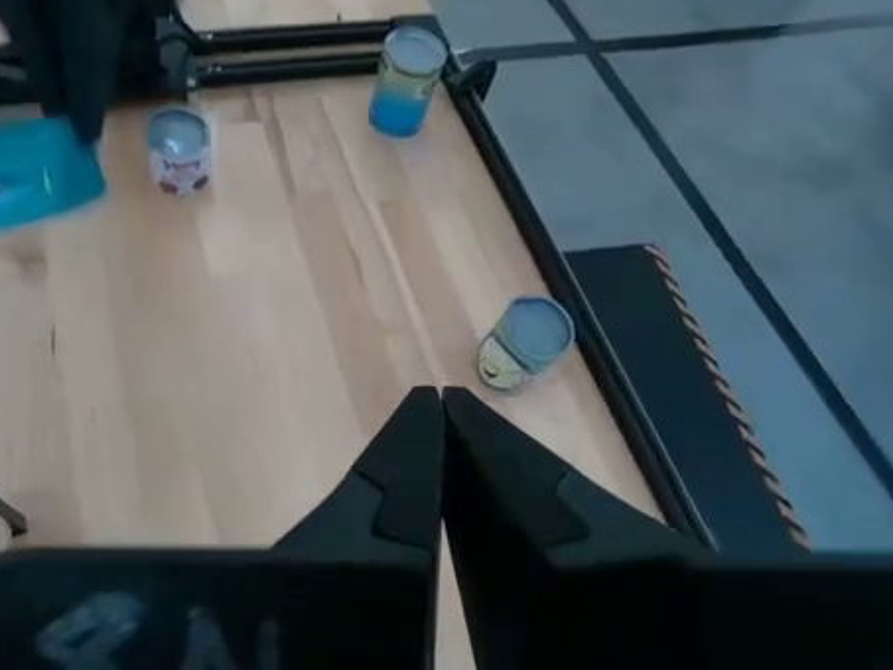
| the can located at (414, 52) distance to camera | 68.1 cm |
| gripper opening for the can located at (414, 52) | 6.2 cm |
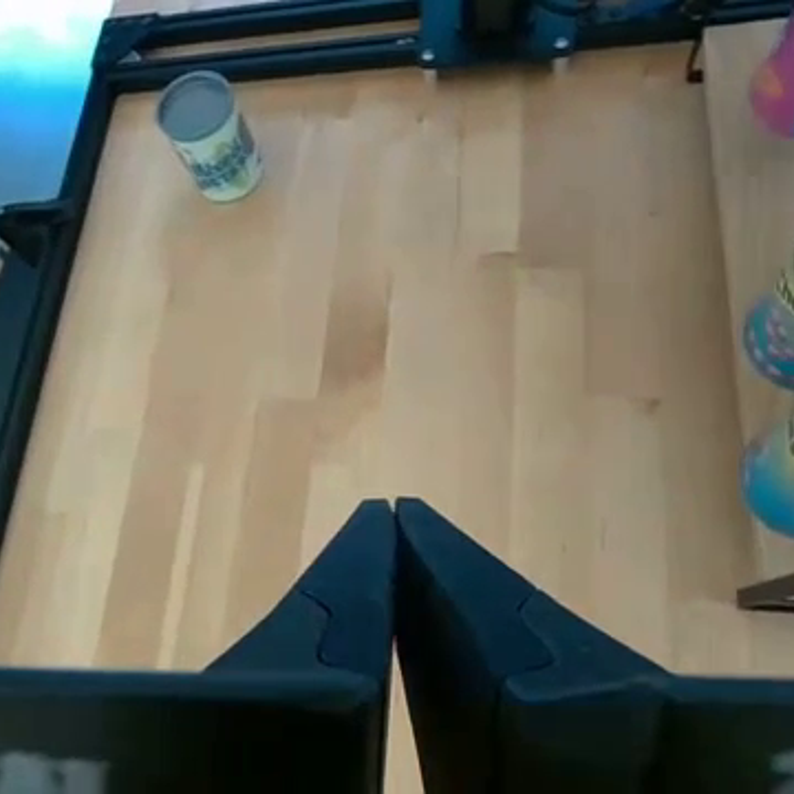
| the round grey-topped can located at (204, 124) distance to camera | 55.0 cm |
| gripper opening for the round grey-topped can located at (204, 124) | 5.7 cm |
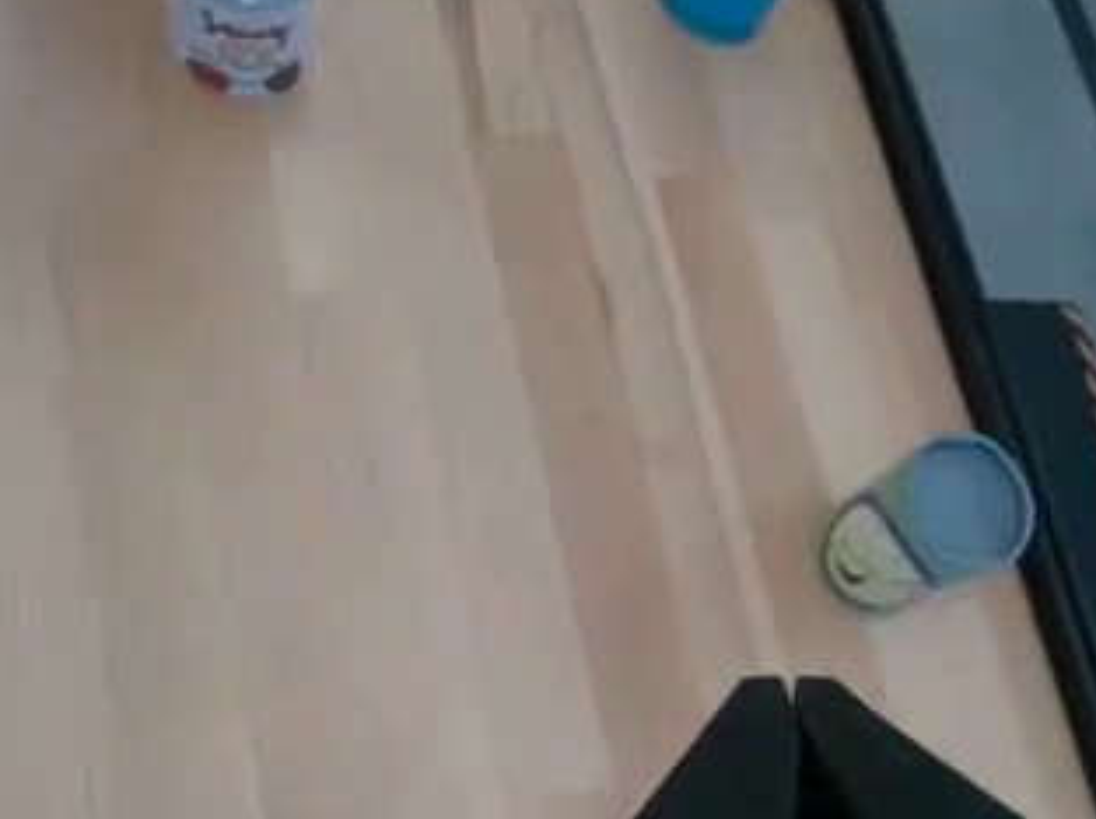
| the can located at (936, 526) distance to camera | 48.3 cm |
